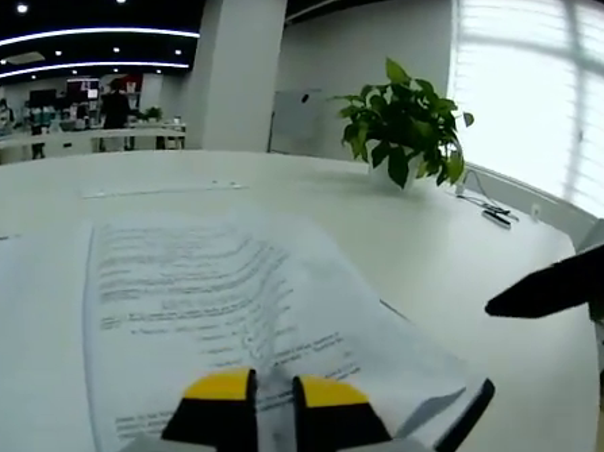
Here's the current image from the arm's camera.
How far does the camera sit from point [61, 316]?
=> 11.2 cm
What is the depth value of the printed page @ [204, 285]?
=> 17.5 cm
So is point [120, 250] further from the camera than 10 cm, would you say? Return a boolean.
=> True
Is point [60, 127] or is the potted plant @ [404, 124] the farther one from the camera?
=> Point [60, 127]
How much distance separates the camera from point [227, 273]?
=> 19.5 cm
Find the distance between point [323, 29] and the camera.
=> 312.7 cm
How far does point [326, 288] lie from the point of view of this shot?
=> 19.7 cm
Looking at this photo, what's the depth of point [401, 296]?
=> 22.6 cm
